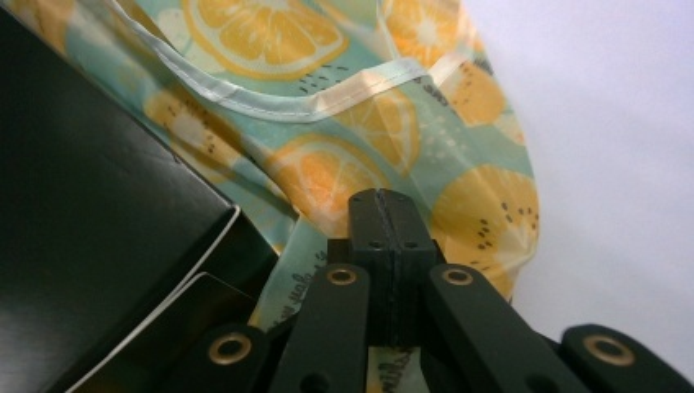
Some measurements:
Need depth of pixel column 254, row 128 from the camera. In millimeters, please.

107 mm

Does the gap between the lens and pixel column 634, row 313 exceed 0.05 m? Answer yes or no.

Yes

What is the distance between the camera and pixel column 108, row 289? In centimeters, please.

6.6 cm

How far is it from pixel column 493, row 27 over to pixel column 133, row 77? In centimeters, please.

15.0 cm

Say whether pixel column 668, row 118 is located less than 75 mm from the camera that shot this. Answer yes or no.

No

